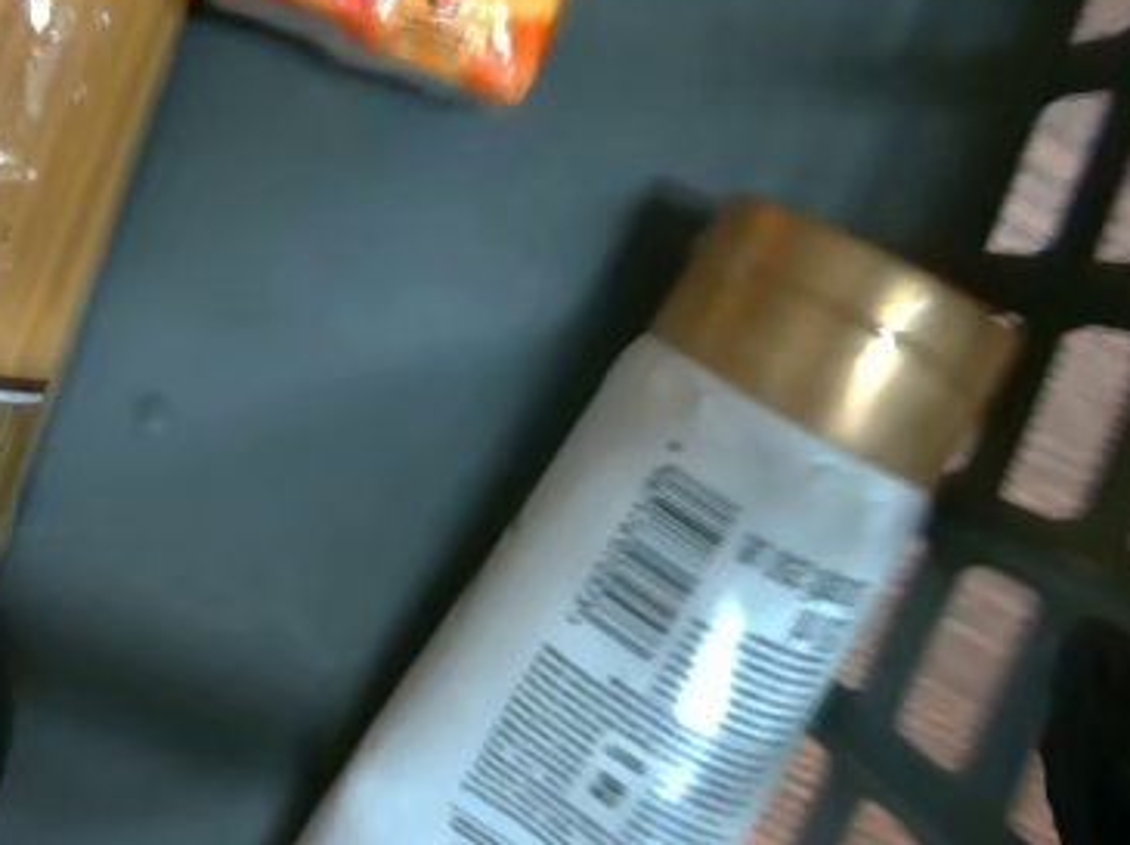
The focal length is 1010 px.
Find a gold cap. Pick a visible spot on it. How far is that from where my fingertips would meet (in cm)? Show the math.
Where the fingertips would meet: at (502, 674), depth ≈ 9.5 cm
Gold cap: at (834, 332), depth ≈ 13.6 cm
Forward = object depth − fingertip depth = 13.6 − 9.5 = 4.1 cm
Right of the fingertips ≈ 4.5 cm
Down from the fingertips ≈ -3.2 cm
Distance = √(forward² + right² + down²) = √(4.1² + 4.5² + (-3.2)²) = 6.9 cm
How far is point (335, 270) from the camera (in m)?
0.170
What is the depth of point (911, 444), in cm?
13.7
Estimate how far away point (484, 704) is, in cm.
14.8
